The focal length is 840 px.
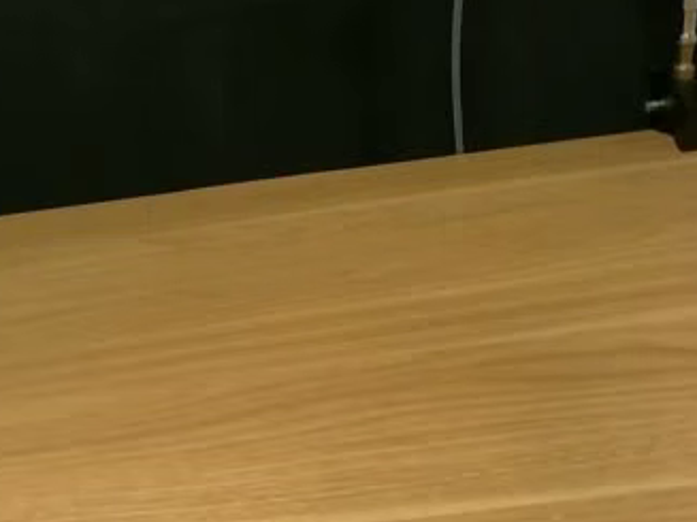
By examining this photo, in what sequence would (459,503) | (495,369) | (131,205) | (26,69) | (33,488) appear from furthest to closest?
(26,69), (131,205), (495,369), (33,488), (459,503)

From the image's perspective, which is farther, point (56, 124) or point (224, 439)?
point (56, 124)

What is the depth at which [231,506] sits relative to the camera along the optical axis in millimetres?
317

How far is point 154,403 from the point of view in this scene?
38.2 cm

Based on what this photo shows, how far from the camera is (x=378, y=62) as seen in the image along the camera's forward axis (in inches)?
26.46

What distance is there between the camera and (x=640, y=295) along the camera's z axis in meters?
0.426

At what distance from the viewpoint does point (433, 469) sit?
1.072ft

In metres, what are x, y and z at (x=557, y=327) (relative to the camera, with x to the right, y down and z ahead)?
(0.099, 0.032, 0.408)

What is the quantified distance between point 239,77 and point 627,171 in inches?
11.81

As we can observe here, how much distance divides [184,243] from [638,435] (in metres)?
0.307

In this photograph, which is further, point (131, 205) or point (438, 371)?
point (131, 205)

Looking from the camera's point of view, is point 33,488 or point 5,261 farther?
point 5,261

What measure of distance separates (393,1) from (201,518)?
46.1cm

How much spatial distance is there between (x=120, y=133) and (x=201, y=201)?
128 millimetres

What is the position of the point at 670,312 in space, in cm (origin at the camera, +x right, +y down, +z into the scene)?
(15.3, 2.5, 41.0)

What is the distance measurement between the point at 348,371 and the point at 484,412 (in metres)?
0.069

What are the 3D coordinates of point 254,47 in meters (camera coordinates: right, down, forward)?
(-0.074, -0.166, 0.657)

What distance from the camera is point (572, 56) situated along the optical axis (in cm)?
67.9

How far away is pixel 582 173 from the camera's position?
56.6cm

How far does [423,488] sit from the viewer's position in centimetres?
31.7

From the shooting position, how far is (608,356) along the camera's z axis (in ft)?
1.255

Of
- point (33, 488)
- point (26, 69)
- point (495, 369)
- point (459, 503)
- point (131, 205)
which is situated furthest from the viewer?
point (26, 69)

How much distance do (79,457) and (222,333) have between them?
107mm
